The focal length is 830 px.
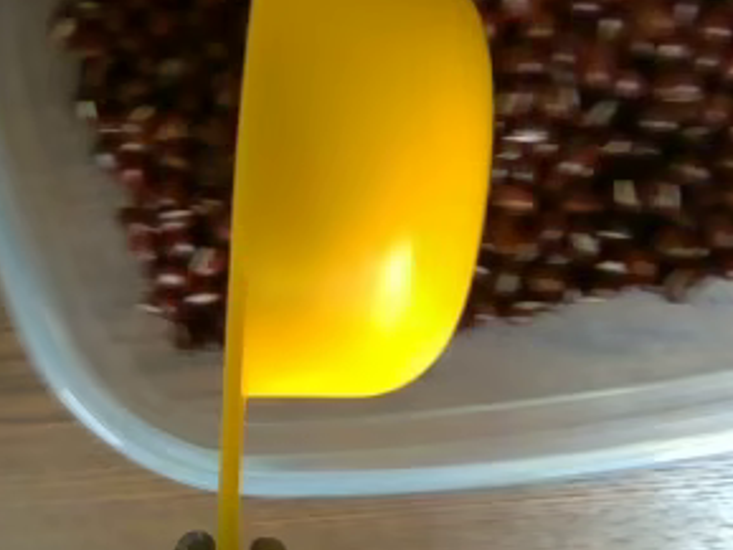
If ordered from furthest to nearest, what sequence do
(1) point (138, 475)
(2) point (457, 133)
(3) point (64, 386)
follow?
1. (1) point (138, 475)
2. (3) point (64, 386)
3. (2) point (457, 133)

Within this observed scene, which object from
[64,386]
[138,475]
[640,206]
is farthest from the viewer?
[138,475]

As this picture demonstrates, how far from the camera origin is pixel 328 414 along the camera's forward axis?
0.220 metres

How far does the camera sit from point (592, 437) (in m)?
0.218

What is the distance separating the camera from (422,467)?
5.50 inches

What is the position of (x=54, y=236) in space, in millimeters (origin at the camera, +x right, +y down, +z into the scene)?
(-53, -6, 133)

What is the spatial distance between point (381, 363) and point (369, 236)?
18 millimetres

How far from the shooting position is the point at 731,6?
5.95 inches

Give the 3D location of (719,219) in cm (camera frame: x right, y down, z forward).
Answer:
(6.2, -1.0, 15.8)

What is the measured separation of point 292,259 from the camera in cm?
10.2

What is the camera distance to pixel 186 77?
5.56 inches

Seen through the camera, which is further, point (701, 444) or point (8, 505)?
point (8, 505)

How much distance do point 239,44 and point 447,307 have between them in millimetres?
62

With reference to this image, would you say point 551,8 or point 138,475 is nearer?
point 551,8

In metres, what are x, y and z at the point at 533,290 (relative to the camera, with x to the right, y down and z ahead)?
(0.031, 0.003, 0.164)

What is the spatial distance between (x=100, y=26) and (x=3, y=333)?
11.2 cm

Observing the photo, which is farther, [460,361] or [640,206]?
[460,361]

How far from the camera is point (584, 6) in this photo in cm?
14.8

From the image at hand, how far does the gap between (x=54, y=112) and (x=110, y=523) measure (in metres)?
0.144

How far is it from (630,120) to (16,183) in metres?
0.108

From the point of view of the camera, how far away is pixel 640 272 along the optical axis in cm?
16.2

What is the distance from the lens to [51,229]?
0.133m

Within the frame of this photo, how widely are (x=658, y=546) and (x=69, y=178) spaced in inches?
7.03
